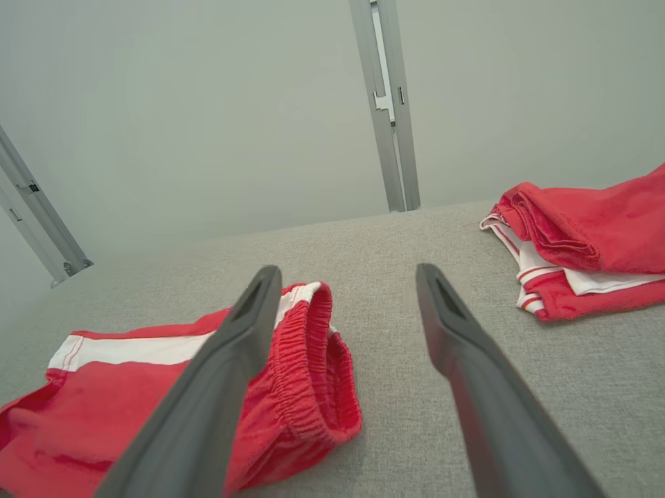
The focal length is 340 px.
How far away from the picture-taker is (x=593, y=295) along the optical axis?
24.7cm

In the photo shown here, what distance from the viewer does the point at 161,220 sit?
3.085 feet

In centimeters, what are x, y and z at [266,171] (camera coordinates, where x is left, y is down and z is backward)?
(15.4, -18.1, -80.7)

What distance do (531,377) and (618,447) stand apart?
0.178 ft

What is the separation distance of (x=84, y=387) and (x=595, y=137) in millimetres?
852

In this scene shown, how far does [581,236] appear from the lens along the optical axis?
25.2 centimetres

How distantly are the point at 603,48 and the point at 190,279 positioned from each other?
2.506 feet

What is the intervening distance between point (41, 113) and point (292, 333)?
1033 millimetres

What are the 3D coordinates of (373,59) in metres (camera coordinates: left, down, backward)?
(-0.079, -0.361, -0.649)

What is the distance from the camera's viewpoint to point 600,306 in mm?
238

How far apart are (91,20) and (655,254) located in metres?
1.007

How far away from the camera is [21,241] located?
0.875 m

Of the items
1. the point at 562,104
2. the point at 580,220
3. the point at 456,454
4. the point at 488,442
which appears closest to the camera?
the point at 488,442

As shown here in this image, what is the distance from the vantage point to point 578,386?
205 mm

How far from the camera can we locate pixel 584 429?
0.607ft

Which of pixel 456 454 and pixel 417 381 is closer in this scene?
pixel 456 454

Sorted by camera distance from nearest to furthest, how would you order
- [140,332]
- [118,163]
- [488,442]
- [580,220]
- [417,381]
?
[488,442]
[417,381]
[580,220]
[140,332]
[118,163]

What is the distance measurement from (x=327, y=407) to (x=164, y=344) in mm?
182

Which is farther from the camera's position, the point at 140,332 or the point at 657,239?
the point at 140,332

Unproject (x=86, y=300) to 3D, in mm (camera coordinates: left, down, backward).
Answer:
(350, 74, -485)

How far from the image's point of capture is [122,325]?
1.287 feet

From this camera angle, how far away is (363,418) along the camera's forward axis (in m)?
0.223

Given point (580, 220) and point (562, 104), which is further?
point (562, 104)
